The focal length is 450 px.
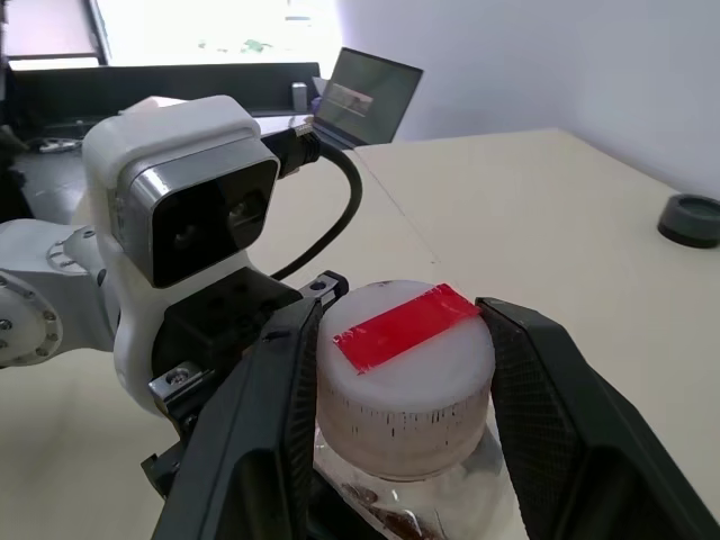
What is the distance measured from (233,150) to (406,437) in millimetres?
88

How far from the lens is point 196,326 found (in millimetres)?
146

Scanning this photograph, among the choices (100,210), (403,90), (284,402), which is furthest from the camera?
(403,90)

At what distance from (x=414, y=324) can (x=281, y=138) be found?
8.6cm

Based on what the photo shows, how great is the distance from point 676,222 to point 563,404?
1.727 ft

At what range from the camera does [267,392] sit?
0.07m

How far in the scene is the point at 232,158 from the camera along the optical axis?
122mm

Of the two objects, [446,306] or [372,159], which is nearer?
[446,306]

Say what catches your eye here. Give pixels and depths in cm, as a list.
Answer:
- white cap (406, 367): 8.6 cm

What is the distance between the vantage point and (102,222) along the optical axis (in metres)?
0.13

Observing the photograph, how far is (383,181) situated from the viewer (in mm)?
593

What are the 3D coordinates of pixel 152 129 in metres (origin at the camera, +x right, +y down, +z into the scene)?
(-0.054, -0.038, 0.116)

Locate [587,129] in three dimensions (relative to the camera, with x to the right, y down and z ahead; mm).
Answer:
(379, -235, 721)

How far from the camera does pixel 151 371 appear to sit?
16.8 cm

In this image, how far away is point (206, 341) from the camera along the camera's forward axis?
0.460 ft

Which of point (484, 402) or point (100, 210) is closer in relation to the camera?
point (484, 402)

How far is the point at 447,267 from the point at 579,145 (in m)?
0.44

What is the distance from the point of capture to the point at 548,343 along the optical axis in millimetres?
75
